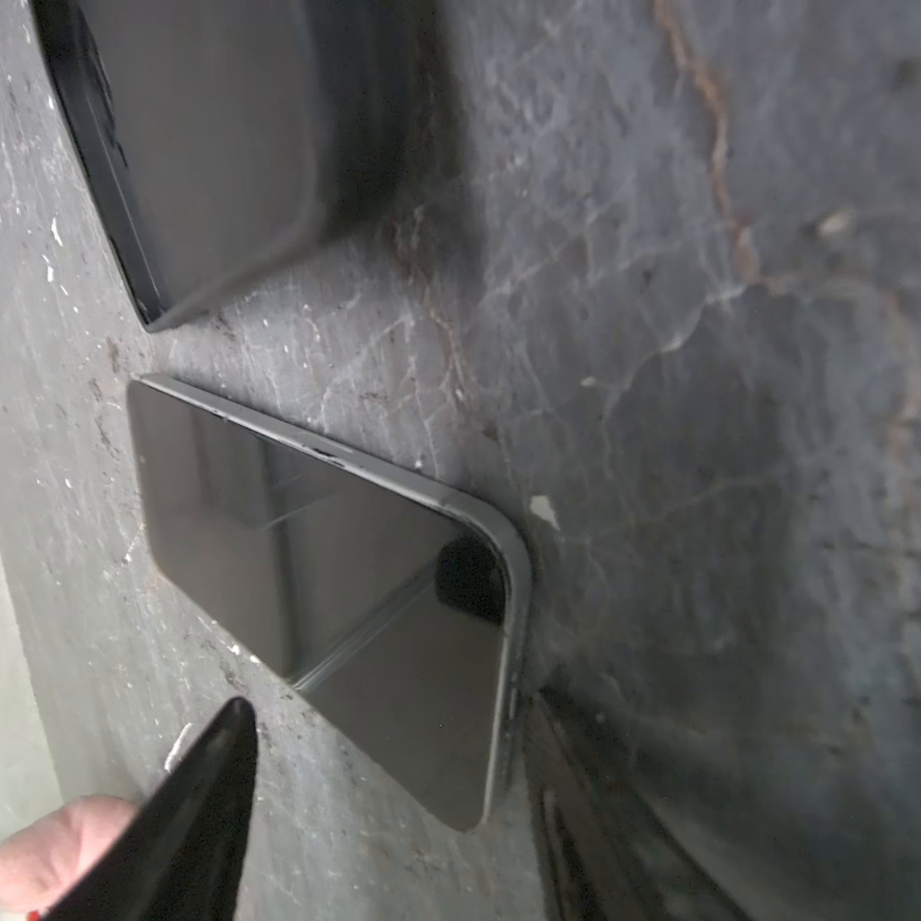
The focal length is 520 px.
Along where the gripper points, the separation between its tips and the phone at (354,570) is three centimetres.
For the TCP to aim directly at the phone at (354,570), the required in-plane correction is one centimetre left and one centimetre up.
